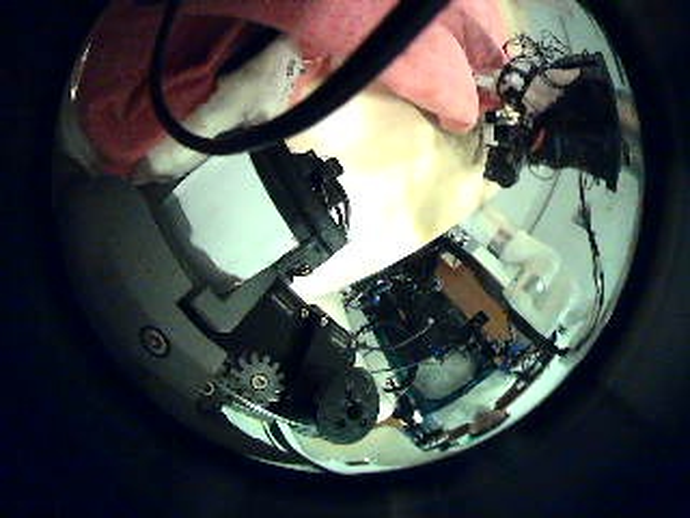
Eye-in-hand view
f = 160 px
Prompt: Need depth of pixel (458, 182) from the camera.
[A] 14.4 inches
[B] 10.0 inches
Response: B

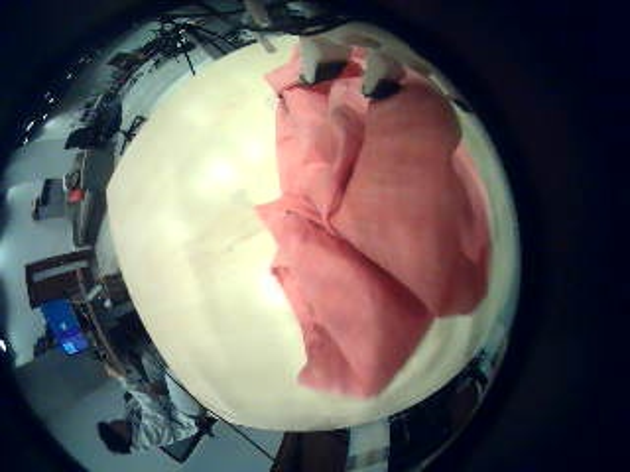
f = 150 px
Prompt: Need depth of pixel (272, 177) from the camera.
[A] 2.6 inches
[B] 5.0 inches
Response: B

